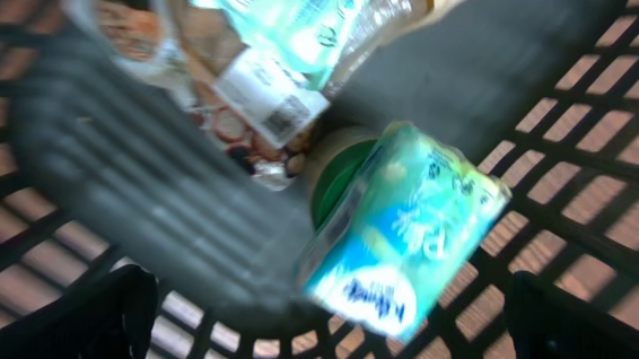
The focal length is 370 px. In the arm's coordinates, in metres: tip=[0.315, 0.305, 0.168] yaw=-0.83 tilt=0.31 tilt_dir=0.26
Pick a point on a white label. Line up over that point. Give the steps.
White label: at (261, 87)
Going straight down, the gripper lands at: (294, 174)
Error right in the image ≈ -0.018 m
Error up in the image ≈ 0.050 m
Image right, in the arm's axes = (cos(yaw), sin(yaw)) = (cos(-0.83), sin(-0.83)) = (0.675, -0.738)
Image up, in the arm's axes = (-sin(yaw), cos(yaw)) = (0.738, 0.675)
Move = error right × image right + error up × image up = -0.018 × (0.675, -0.738) + 0.050 × (0.738, 0.675) = (0.025, 0.047) m
Goal = tip + move = (0.315, 0.305) + (0.025, 0.047) = (0.340, 0.352) m
Distance to move = √(0.025² + 0.047²) = 0.053 m
Lined up to begin with (within 0.02 m)? 0.053 ≥ 0.02, so no
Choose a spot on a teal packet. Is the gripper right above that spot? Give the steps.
Teal packet: at (413, 213)
Going straight down, the gripper lands at: (294, 174)
Error right in the image ≈ 0.037 m
Error up in the image ≈ 0.007 m (measured in the arm's xy plane; from this camera angle, the point appears below the landing spot)
Image right, in the arm's axes = (cos(yaw), sin(yaw)) = (cos(-0.83), sin(-0.83)) = (0.675, -0.738)
Image up, in the arm's axes = (-sin(yaw), cos(yaw)) = (0.738, 0.675)
Move = error right × image right + error up × image up = 0.037 × (0.675, -0.738) + 0.007 × (0.738, 0.675) = (0.030, -0.023) m
Goal = tip + move = (0.315, 0.305) + (0.030, -0.023) = (0.345, 0.282) m
Distance to move = √(0.030² + (-0.023)²) = 0.038 m
Lined up (within 0.02 m)? 0.038 ≥ 0.02, so no
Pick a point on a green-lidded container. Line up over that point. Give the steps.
Green-lidded container: at (341, 151)
Going straight down, the gripper lands at: (294, 174)
Error right in the image ≈ 0.019 m
Error up in the image ≈ 0.021 m
Image right, in the arm's axes = (cos(yaw), sin(yaw)) = (cos(-0.83), sin(-0.83)) = (0.675, -0.738)
Image up, in the arm's axes = (-sin(yaw), cos(yaw)) = (0.738, 0.675)
Move = error right × image right + error up × image up = 0.019 × (0.675, -0.738) + 0.021 × (0.738, 0.675) = (0.028, 0.000) m
Goal = tip + move = (0.315, 0.305) + (0.028, 0.000) = (0.343, 0.305) m
Distance to move = √(0.028² + 0.000²) = 0.028 m
Lined up to begin with (within 0.02 m)? 0.028 ≥ 0.02, so no
